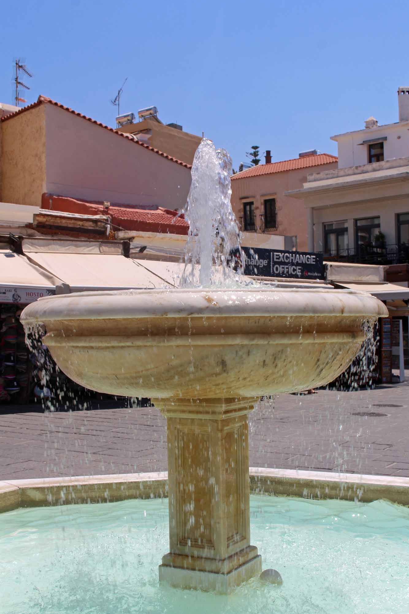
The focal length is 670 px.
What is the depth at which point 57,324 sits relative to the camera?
2.54m

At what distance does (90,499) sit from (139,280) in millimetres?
7750

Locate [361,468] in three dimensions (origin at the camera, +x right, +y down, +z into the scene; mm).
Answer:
(1356, 1387, 5739)

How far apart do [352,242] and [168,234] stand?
17084 mm

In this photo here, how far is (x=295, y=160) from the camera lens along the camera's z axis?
36.0 m

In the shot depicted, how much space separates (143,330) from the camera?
2336 millimetres

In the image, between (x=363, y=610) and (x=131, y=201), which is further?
(x=131, y=201)

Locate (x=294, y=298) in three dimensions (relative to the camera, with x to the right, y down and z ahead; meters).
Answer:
(0.31, -0.03, 2.32)

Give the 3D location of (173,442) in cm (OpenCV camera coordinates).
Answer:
(-13, 59, 290)

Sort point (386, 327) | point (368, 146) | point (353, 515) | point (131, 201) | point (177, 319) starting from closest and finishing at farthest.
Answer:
point (177, 319), point (353, 515), point (386, 327), point (131, 201), point (368, 146)

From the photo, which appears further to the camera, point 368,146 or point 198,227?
point 368,146

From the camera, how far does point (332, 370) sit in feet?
8.98

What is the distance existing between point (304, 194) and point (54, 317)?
1209 inches

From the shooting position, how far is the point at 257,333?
2.32 m

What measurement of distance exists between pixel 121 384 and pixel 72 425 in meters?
6.89

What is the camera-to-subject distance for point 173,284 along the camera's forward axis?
1224 centimetres

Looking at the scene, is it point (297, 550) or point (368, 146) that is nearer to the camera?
point (297, 550)

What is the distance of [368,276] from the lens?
675 inches

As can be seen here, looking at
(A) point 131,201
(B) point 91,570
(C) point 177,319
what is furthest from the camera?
(A) point 131,201

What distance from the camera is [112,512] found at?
167 inches

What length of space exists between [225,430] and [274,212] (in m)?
33.6

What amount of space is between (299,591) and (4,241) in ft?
33.6

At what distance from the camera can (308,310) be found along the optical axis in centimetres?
233
